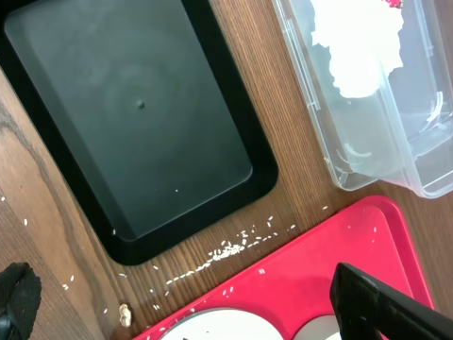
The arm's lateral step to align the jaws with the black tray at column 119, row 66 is 6.6 cm left.
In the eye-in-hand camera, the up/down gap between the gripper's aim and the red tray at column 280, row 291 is 22.5 cm down.
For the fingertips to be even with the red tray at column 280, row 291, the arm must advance 20.0 cm.
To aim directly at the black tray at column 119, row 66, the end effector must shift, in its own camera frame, up.
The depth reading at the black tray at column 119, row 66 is 30.2 cm.
